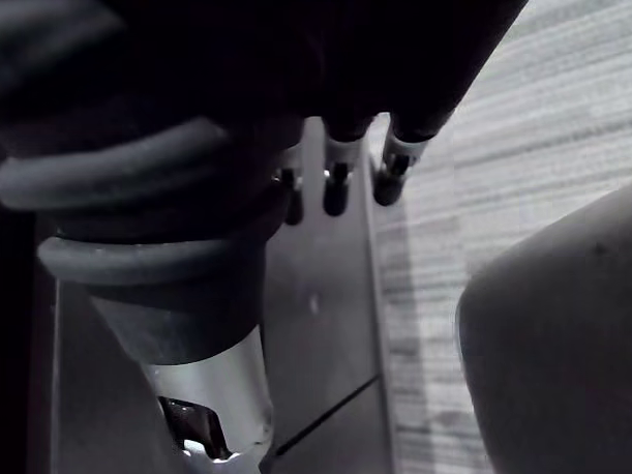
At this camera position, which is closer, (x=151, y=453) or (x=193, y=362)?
(x=193, y=362)

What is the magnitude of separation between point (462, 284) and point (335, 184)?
0.472 m

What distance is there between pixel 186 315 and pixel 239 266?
0.050 feet

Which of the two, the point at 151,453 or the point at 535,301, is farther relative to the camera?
the point at 535,301

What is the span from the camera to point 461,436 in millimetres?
499

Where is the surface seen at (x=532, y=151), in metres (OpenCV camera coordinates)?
(0.355, -0.140, 0.521)

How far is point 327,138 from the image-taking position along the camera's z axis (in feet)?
0.393

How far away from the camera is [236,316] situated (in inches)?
2.83

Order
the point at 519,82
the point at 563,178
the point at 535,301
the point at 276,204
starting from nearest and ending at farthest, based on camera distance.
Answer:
the point at 276,204, the point at 535,301, the point at 563,178, the point at 519,82

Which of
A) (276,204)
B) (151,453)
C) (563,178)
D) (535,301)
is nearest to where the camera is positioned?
(276,204)

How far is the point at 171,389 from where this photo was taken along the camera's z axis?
73 mm

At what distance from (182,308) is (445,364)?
56.9 cm

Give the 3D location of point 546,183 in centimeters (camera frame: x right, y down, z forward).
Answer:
(36.7, -8.4, 50.3)

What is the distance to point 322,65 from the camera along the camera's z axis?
0.184ft

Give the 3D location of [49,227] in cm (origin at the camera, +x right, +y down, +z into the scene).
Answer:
(-8.8, -0.3, 10.2)

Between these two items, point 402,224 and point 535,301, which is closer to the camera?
point 535,301

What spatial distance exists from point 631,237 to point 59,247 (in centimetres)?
18.9

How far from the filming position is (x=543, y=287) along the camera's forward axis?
14.1cm

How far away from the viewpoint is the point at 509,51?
567mm

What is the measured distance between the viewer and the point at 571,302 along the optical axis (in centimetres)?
13.1

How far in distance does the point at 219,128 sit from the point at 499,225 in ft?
1.891

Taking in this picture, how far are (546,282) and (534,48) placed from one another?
59.6 centimetres

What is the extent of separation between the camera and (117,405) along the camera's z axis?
0.113 m
